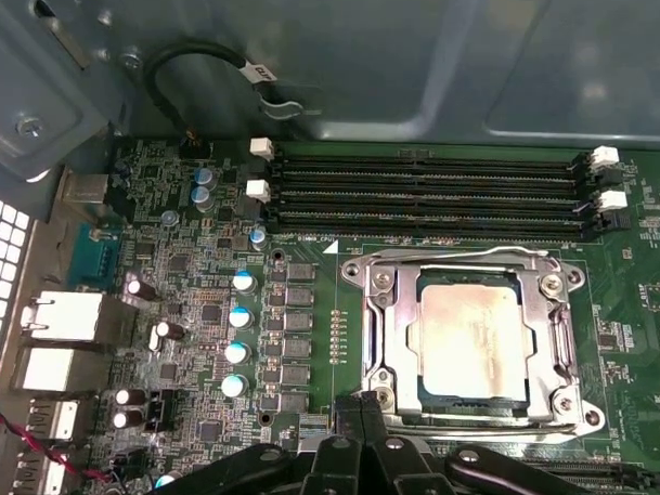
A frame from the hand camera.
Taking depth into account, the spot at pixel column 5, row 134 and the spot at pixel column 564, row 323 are 20.5 cm apart.
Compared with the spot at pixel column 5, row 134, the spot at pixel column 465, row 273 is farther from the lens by 5.4 cm.
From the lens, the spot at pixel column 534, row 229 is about 18.6 cm away.
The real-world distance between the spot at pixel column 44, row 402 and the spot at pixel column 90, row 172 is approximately 9.1 cm.
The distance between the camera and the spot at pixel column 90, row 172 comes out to 18.0 cm.
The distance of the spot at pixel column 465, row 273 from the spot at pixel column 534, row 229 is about 3.8 cm.
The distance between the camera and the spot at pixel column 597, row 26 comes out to 13.6 cm.
